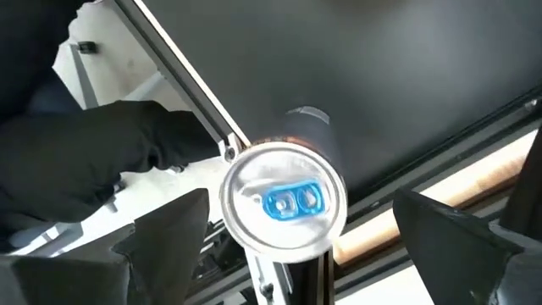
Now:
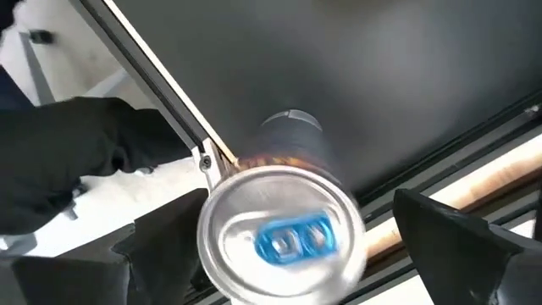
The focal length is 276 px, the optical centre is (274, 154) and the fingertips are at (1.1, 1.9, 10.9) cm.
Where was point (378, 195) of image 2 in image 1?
[381, 186]
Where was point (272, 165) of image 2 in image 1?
[275, 141]
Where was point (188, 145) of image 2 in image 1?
[215, 139]
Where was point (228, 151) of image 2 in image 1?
[248, 142]
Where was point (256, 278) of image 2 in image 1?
[263, 232]
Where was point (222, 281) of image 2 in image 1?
[237, 234]
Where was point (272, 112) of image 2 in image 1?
[287, 109]
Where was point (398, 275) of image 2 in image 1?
[396, 264]
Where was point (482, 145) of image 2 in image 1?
[484, 137]
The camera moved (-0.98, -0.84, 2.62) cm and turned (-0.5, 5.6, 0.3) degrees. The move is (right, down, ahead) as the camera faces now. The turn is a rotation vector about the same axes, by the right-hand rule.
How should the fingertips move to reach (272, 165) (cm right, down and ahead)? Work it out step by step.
In image 1: (275, 141)
Lens distortion: small
Corrected for the turn = (275, 141) rotated by (0.5, -5.6, -0.3) degrees = (248, 139)
Shift in y = 139 − 165 = -26 px
Pixels from centre = 139 − 154 = -15 px
Depth = (focal length × move down − pixels from centre × move ahead) ÷ shift = (276 × (-0.84) − (-15) × 2.62) ÷ (-26) = (-231.84 − (-39.3)) ÷ (-26) = -192.54 ÷ (-26) = 7.4 cm
Right of the camera = (x − centre x) × depth ÷ focal length = (272 − 274) × 7.4 ÷ 276 = -0.1 cm
Down from the camera = (y − centre y) × depth ÷ focal length = (165 − 154) × 7.4 ÷ 276 = 0.3 cm
From the fingertips = (right, down, depth) − fingertips = (-0.1, 0.3, 7.4) − (1.1, 1.9, 10.9) = (-1.2, -1.6, -3.5) cm
Would the fingertips close on that exact spot? no
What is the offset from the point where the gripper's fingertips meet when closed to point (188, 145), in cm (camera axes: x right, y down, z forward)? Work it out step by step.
In image 1: (215, 139)
Lens distortion: small
Corrected for the turn = (215, 139) rotated by (0.5, -5.6, -0.3) degrees = (186, 137)
Shift in y = 137 − 145 = -8 px, too small to triangulate
Depth ≈ 22.9 cm
Right of the camera = (x − centre x) × depth ÷ focal length = (188 − 274) × 22.9 ÷ 276 = -7.1 cm
Down from the camera = (y − centre y) × depth ÷ focal length = (145 − 154) × 22.9 ÷ 276 = -0.7 cm
From the fingertips = (right, down, depth) − fingertips = (-7.1, -0.7, 22.9) − (1.1, 1.9, 10.9) = (-8.2, -2.6, 12.0) cm
Would the fingertips close on that exact spot? no
